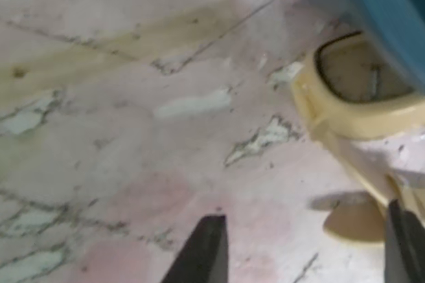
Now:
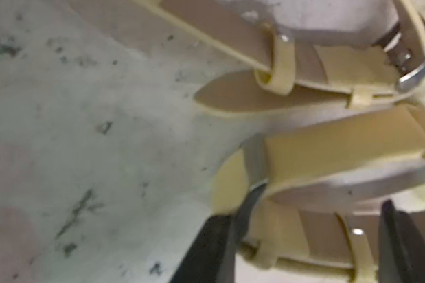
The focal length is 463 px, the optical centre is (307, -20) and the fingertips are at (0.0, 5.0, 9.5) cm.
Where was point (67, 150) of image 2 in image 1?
[311, 217]
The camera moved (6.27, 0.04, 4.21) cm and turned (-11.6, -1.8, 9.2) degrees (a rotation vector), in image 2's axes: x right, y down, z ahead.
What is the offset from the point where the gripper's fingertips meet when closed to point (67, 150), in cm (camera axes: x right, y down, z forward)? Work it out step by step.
Same point in image 1: (311, 217)
Lens distortion: small
Without the rotation = (311, 217) rotated by (11.6, 1.8, -9.2) degrees = (353, 105)
Parallax in x = 353 - 67 = 286 px
Pixels from centre = 353 - 307 = 46 px
Depth = (focal length · move right - pixels from centre · move ahead) / parallax = (463 · 6.27 - 46 · 4.21) / 286 = (2903.01 - 193.66) / 286 = 2709.35 / 286 = 9.5 cm
Right of the camera ≈ -4.9 cm
Down from the camera ≈ 3.3 cm
From the fingertips = (right, down, depth) - fingertips = (-4.9, 3.3, 9.5) - (0.0, 5.0, 9.5) = (-4.9, -1.7, 0.0) cm
Between the fingers? maybe
